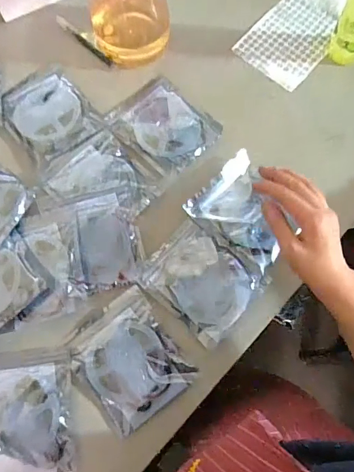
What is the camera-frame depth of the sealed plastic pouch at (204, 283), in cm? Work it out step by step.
Edges: (269, 255), (194, 335)
Real span across the view: about 14.9 cm
Apparent span = sqrt((269 - 194)^2 + (335 - 255)^2) = 110 px
Focal length: about 400 px
Distance = focal length * real span / apparent span = 400 * 14.9 / 110 = 54.2 cm
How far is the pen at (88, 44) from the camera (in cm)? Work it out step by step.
Edges: (56, 16), (113, 62)
Real span across the view: about 12.0 cm
Apparent span = sqrt((113 - 56)^2 + (62 - 16)^2) = 73 px
Distance = focal length * real span / apparent span = 400 * 12.0 / 73 = 65.8 cm
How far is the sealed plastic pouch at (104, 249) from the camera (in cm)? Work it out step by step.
Edges: (104, 194), (104, 289)
Real span across the view: about 13.1 cm
Apparent span = 289 - 194 = 95 px
Distance = focal length * real span / apparent span = 400 * 13.1 / 95 = 55.2 cm
